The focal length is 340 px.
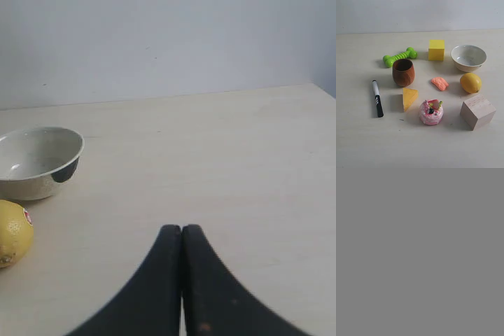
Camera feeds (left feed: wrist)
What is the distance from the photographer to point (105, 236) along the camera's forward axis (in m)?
0.38

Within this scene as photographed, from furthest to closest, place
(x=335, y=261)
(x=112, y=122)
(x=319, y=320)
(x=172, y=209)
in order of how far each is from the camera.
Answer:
(x=112, y=122)
(x=172, y=209)
(x=335, y=261)
(x=319, y=320)

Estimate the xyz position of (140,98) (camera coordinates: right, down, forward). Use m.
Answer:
(-0.055, -0.140, 0.690)

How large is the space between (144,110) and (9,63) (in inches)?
9.86

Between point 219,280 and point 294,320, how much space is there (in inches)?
9.80

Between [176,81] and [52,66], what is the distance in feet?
0.76

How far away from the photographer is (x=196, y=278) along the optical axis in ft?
0.27

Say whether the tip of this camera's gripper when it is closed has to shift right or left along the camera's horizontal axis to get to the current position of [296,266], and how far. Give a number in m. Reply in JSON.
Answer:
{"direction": "right", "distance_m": 0.120}

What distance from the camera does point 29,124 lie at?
1.989 ft

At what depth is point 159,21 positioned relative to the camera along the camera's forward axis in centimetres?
60.9

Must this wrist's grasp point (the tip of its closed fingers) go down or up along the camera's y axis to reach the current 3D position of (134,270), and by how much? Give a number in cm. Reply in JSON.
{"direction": "down", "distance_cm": 7.0}

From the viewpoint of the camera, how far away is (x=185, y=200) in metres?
0.42

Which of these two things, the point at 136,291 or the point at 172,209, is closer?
the point at 136,291

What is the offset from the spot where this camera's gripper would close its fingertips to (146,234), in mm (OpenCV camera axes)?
(-28, 43, 257)

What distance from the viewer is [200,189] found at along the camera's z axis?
1.445 ft

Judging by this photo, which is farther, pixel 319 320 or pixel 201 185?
pixel 201 185

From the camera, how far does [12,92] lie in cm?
64.7

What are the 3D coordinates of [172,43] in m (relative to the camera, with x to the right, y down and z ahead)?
(0.008, -0.232, 0.635)

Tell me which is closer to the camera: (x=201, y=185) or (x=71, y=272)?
(x=71, y=272)

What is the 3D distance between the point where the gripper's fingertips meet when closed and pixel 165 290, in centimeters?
4.4

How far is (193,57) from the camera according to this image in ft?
2.15

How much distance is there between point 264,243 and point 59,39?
0.48 m

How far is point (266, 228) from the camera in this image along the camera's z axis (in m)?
0.38

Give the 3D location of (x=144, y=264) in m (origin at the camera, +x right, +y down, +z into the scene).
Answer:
(-0.006, 0.025, 0.090)

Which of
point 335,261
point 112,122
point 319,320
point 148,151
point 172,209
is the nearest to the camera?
point 319,320

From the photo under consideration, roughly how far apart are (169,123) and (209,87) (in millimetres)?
160

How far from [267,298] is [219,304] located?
0.26 m
